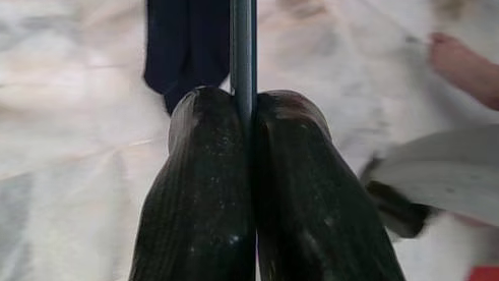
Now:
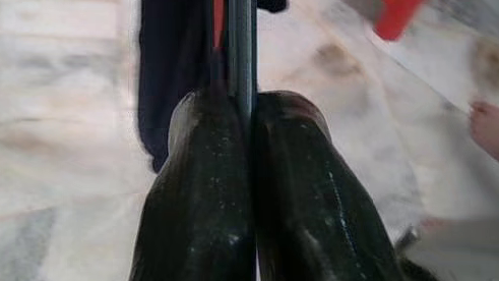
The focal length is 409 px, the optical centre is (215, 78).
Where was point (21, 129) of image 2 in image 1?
out of view
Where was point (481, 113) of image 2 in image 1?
[440, 43]
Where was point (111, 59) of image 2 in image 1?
[72, 19]
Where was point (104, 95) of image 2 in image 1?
[68, 55]
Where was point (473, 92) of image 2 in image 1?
[433, 23]
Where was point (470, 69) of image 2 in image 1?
[430, 1]
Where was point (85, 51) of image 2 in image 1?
[44, 12]
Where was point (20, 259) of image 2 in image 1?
[2, 224]
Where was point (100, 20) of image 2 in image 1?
out of view
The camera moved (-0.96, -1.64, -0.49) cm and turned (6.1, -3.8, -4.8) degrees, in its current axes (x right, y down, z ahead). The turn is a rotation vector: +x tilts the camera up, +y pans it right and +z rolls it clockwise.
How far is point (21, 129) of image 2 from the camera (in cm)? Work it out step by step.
Match in image 1: out of view, so can't triangulate
Depth by eye ≈ 87.4 cm
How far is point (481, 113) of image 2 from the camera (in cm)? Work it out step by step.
Match in image 1: (440, 43)
Lens distortion: small
Without the rotation = (440, 43) rotated by (-6.1, 3.8, 4.8) degrees = (477, 107)
Shift in y = 107 − 113 = -6 px, too small to triangulate
Depth by eye ≈ 83.9 cm
